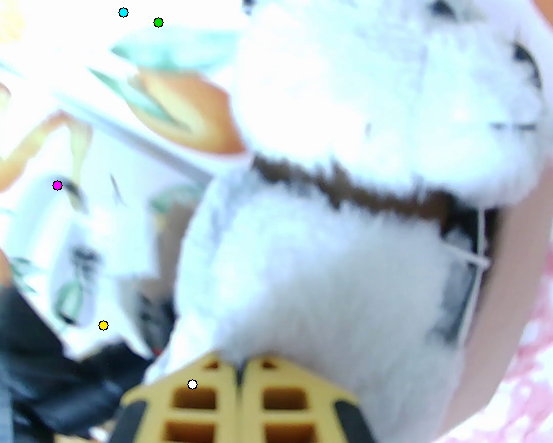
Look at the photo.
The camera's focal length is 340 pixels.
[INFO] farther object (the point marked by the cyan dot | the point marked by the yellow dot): The point marked by the yellow dot
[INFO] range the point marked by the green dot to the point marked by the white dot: 440 mm
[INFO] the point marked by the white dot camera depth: 70 mm
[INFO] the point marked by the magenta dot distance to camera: 598 mm
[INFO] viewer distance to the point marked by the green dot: 364 mm
